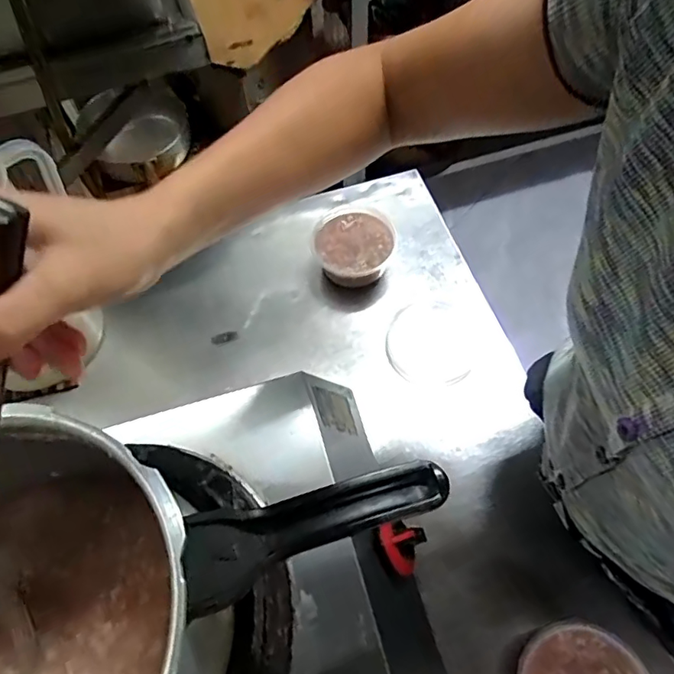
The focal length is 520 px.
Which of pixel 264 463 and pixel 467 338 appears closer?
pixel 264 463

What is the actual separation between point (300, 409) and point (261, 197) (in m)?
0.246

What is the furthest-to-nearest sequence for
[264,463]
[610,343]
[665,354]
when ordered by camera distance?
[264,463], [610,343], [665,354]

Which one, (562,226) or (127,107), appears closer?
(127,107)

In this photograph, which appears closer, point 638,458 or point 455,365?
point 638,458

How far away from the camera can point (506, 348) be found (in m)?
0.674

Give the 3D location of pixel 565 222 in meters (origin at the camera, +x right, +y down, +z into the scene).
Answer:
(0.702, -0.351, 1.597)

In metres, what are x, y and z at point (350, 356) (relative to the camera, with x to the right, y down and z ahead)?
(0.018, 0.027, 0.708)

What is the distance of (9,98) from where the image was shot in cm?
60.8

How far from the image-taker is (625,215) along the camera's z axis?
255 millimetres

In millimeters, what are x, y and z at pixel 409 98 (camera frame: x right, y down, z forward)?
(49, -160, 349)

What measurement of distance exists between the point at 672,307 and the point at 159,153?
107.8 centimetres

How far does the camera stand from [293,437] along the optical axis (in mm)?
502

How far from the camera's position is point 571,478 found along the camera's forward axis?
1.312 ft

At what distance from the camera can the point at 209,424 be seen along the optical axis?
505 millimetres

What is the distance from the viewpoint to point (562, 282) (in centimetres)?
148.7

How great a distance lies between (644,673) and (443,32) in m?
0.545

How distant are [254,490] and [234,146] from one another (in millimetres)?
305

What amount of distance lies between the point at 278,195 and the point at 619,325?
0.705 feet

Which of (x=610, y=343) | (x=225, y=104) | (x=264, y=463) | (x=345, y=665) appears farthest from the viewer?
(x=225, y=104)

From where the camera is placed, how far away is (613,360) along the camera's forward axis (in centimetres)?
27.9

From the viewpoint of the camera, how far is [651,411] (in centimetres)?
26.1

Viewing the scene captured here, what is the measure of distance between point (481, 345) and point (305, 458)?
30.5 centimetres
